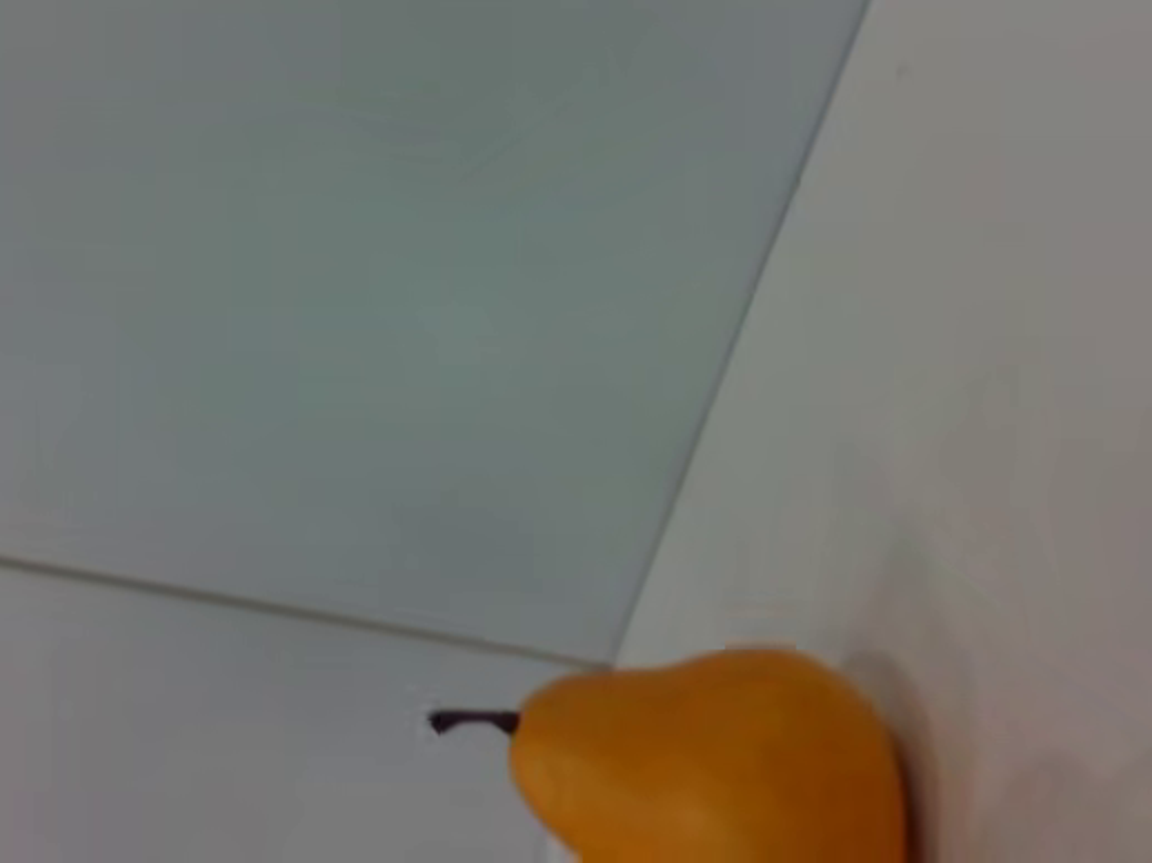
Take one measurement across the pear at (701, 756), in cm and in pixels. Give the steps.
Physical size ≈ 8.3 cm
Edge pixels: (510, 756), (901, 756)
Size in pixels = 901 − 510 = 391 px
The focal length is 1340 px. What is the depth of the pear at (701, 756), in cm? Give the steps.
Depth = focal length × physical size / size in pixels = 1340 × 8.3 / 391 = 28.4 cm
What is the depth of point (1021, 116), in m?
0.294
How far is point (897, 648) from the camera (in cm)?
29.8
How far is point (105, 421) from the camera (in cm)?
45.8
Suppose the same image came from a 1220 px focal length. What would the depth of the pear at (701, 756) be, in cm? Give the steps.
Depth = focal length × physical size / size in pixels = 1220 × 8.3 / 391 = 25.9 cm
